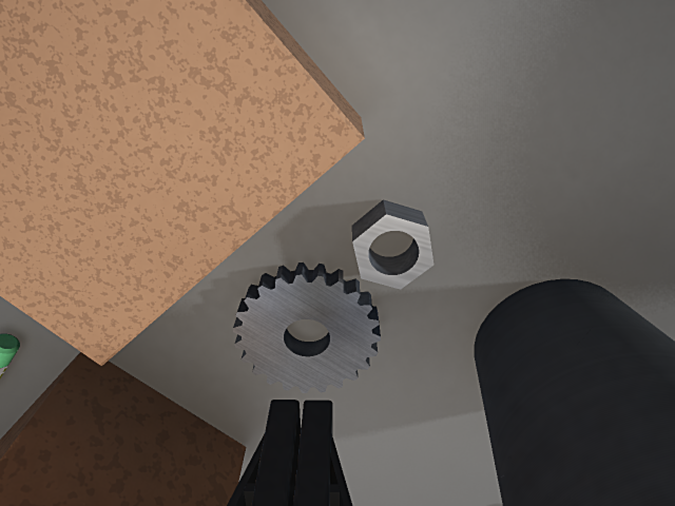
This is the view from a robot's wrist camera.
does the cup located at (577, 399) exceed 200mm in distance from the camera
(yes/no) No
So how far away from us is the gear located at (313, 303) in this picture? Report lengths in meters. 0.131m
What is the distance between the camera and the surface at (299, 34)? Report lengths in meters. 0.106m
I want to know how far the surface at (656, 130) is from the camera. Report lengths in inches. 4.5in
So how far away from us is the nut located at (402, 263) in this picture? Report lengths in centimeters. 12.7cm
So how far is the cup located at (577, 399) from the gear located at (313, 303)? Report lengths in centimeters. 6.8cm
